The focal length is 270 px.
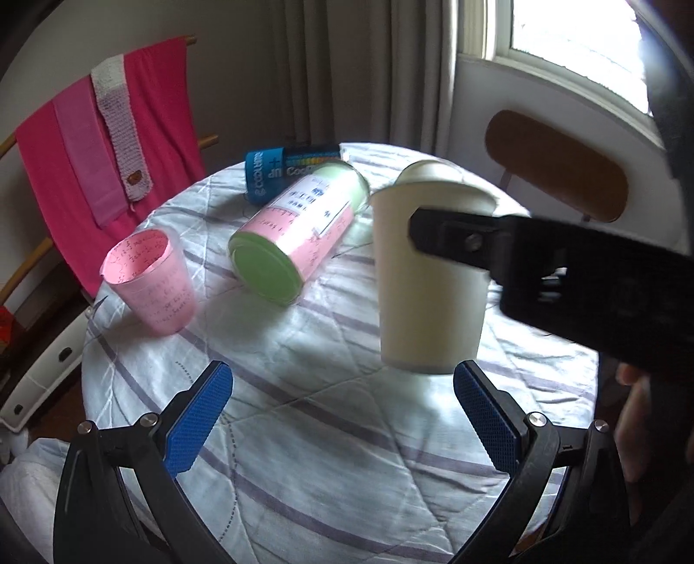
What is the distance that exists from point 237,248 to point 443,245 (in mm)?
136

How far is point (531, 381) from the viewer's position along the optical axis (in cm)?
14.3

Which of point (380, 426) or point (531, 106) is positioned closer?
point (380, 426)

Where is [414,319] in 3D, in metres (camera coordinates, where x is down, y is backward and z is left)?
(0.016, -0.123, -0.035)

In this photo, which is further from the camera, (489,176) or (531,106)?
(489,176)

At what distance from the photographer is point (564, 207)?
1.818ft

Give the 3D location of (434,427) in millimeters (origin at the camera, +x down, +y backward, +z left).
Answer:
(82, -133, -54)

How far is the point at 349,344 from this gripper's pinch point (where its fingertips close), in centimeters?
4.7

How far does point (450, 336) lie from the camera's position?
0.394ft

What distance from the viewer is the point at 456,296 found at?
0.115 meters

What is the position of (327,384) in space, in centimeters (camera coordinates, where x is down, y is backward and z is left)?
(6.1, -15.7, 0.8)

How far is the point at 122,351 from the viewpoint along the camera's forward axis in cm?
16.8

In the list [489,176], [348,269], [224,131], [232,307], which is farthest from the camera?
[224,131]

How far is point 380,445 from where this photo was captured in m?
0.129

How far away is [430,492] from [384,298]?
0.113 m

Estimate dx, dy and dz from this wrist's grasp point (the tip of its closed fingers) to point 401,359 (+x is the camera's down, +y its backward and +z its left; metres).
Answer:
(0.003, -0.001, -0.031)

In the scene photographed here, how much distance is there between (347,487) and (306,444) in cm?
3.5

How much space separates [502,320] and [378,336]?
0.326 ft

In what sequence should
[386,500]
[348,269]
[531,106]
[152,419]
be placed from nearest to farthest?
[152,419] → [386,500] → [348,269] → [531,106]

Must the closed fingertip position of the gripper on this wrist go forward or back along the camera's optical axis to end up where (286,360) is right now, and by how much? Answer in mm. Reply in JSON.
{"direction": "forward", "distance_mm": 38}

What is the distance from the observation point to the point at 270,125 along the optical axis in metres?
1.198

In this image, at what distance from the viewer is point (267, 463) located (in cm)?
12.3

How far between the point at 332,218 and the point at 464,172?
0.287 m

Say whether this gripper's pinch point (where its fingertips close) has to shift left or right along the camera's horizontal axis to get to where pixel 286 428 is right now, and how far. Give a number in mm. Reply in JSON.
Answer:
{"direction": "left", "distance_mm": 31}

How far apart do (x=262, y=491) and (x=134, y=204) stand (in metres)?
1.022

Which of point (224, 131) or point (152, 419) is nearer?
point (152, 419)

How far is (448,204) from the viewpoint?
10.8cm
